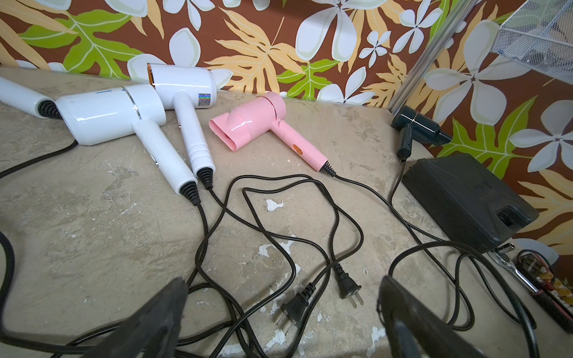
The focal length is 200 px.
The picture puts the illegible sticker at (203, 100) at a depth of 40cm.
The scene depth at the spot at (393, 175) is 48cm.
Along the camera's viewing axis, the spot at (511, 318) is 32cm out.
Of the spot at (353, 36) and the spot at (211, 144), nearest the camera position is the spot at (211, 144).
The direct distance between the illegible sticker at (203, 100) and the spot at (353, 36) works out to 44cm.
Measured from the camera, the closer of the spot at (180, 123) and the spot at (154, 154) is the spot at (154, 154).
